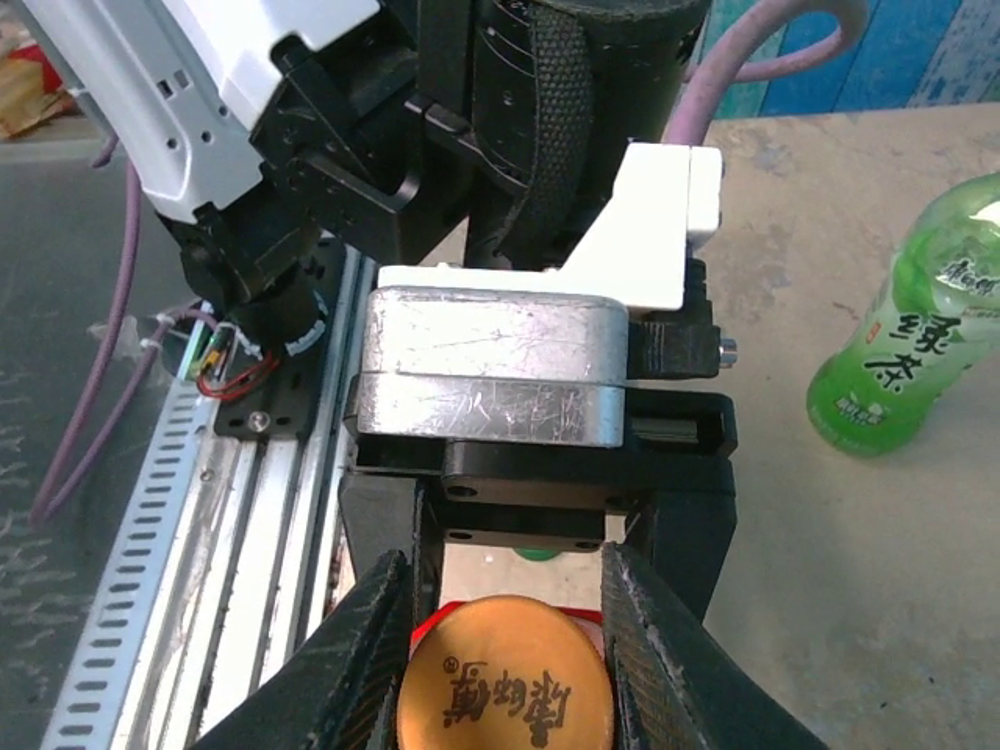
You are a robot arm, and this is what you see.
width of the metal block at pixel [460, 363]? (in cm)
My estimate is 2.2 centimeters.
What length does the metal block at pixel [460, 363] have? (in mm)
It's 40 millimeters long.
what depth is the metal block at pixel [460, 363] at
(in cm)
Somewhere near 9.2 centimeters.
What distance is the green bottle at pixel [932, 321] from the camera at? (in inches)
About 11.7 inches from the camera.
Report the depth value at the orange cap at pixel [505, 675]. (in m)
0.078 meters or so.
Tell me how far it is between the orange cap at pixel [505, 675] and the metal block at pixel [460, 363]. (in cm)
Estimated: 4.3 centimeters.
